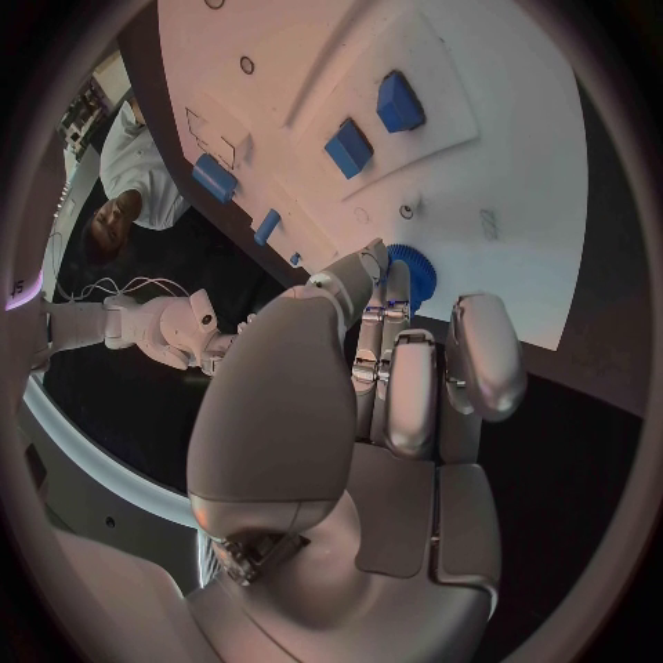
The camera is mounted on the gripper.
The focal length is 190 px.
- gear pixel: x=423, y=276
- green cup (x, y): not visible
